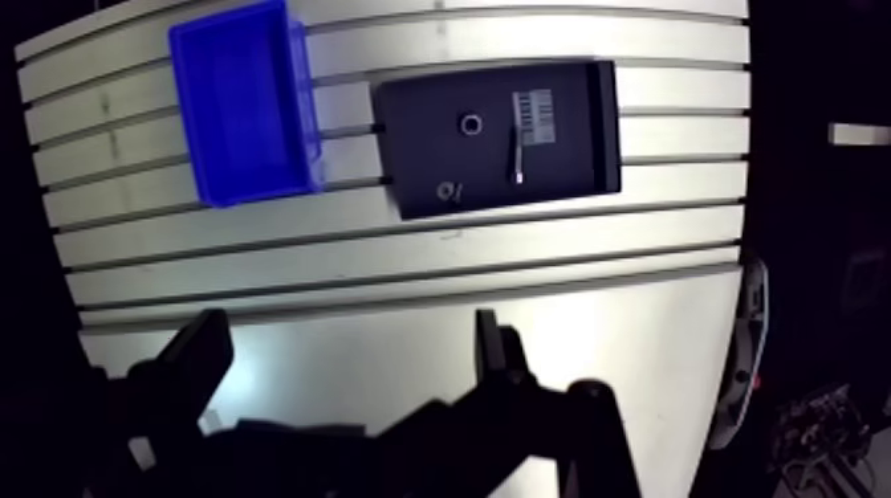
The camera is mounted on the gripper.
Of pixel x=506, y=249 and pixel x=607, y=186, pixel x=506, y=249 is lower.
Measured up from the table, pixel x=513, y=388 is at 37.0 cm.
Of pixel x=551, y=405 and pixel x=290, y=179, pixel x=551, y=405 is higher.
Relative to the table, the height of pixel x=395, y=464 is 39.8 cm.
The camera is 46.9 cm above the table.
